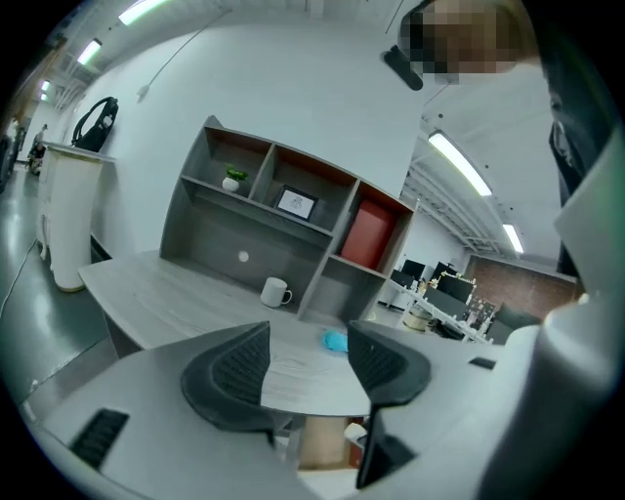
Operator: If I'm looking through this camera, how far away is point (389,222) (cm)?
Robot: 59.3 centimeters
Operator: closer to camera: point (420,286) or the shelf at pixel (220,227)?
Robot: the shelf at pixel (220,227)
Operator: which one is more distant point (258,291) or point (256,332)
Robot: point (258,291)
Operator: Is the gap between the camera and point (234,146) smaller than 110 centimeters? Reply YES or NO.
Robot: YES
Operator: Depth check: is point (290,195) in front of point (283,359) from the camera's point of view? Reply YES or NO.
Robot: NO
